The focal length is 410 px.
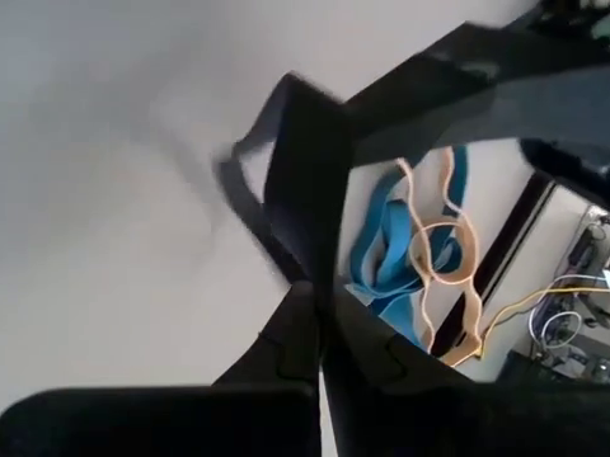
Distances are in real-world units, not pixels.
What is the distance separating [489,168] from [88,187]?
335mm

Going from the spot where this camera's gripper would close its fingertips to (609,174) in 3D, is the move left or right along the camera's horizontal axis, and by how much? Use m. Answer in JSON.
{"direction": "right", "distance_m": 0.086}

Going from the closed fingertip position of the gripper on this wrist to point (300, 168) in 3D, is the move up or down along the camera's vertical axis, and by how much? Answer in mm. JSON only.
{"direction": "up", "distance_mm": 33}

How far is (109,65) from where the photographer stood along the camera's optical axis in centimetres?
18.8

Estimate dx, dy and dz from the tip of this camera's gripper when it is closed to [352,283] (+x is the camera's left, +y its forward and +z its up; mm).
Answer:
(-31, 195, -21)

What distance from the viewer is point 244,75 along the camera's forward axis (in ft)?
0.752

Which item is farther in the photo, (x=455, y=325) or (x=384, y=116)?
(x=455, y=325)

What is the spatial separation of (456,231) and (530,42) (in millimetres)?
254

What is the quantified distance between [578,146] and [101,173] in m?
0.190

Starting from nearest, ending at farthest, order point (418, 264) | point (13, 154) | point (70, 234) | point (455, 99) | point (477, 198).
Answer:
point (455, 99), point (13, 154), point (70, 234), point (418, 264), point (477, 198)

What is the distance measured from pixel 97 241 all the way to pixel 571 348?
3187 mm

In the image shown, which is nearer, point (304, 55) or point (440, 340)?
point (304, 55)

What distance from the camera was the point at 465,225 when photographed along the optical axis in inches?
13.46

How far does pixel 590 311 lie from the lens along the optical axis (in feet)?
9.435

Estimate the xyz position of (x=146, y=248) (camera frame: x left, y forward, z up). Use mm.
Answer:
(85, 218, -11)

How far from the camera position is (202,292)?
24.4cm

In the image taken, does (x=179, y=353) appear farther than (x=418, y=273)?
No

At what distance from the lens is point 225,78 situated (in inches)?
8.77

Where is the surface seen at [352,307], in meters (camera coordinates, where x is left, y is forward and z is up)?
(-0.010, 0.089, -0.017)

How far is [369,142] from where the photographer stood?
99 mm

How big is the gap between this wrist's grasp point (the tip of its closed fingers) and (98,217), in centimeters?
14.2

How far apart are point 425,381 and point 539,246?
2717mm

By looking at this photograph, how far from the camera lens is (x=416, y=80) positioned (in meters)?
0.112

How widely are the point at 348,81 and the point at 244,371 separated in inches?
9.55

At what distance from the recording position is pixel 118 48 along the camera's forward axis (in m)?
0.189

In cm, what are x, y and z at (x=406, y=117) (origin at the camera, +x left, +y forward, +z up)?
(-2.4, 9.9, 2.6)

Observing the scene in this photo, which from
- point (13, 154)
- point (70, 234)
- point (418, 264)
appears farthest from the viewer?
point (418, 264)
